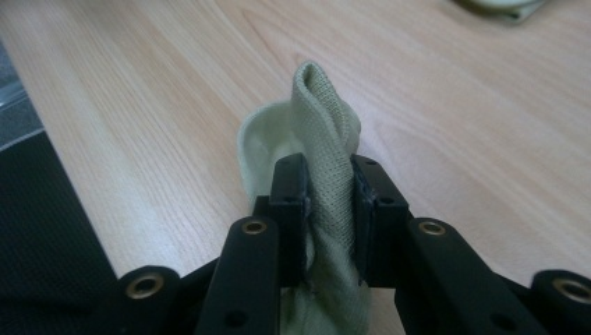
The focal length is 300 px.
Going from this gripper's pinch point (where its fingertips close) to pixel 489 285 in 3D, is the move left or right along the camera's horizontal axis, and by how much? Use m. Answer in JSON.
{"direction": "right", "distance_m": 0.025}

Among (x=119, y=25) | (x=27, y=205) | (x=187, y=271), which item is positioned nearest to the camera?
(x=187, y=271)

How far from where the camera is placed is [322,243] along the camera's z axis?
8.3 centimetres

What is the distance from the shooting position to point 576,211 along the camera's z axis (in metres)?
0.117

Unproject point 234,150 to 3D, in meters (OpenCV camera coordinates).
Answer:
(-0.028, -0.008, 0.140)

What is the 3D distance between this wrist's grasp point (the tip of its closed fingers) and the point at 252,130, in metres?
0.032

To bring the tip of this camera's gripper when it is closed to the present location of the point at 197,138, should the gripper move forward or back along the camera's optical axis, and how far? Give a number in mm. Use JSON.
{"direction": "forward", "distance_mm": 31}

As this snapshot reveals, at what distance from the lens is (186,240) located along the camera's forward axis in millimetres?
123

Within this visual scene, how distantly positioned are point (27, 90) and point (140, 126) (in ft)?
0.248

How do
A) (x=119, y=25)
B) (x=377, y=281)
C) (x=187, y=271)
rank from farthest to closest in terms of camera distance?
1. (x=119, y=25)
2. (x=187, y=271)
3. (x=377, y=281)

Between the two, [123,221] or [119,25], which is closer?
[123,221]

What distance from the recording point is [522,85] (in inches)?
5.64

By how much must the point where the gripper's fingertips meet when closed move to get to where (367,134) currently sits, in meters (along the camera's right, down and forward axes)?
(0.024, -0.021, 0.025)

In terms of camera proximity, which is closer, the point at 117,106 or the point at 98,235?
the point at 98,235

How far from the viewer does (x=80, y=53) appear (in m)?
0.175

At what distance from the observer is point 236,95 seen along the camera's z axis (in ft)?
0.503

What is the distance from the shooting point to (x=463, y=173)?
0.126 m

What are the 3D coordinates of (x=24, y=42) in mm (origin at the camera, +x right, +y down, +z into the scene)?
(-163, -75, 182)

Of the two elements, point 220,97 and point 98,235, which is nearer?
point 98,235

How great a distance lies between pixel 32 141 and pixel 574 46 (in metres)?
0.280

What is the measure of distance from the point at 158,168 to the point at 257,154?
0.218 ft

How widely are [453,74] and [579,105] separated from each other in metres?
0.055

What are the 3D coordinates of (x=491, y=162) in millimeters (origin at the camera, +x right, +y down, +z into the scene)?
(83, -2, 128)

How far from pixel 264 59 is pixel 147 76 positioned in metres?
0.064

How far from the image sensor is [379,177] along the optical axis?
0.078 metres

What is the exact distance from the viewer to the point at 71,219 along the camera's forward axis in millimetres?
135

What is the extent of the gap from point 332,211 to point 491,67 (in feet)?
0.412
